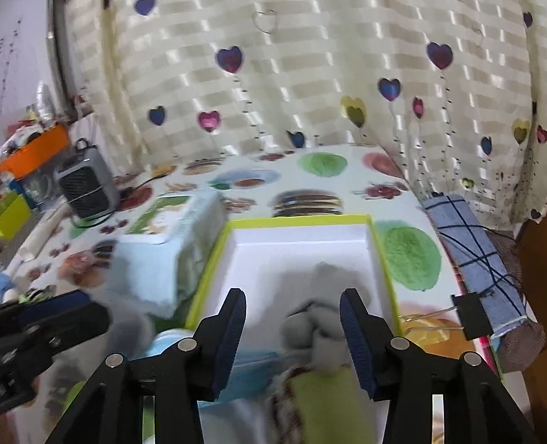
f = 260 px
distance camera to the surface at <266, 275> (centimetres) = 24.7
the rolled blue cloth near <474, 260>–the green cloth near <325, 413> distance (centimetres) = 48.5
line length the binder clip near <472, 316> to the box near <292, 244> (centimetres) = 20.1
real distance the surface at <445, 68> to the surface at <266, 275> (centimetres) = 55.8
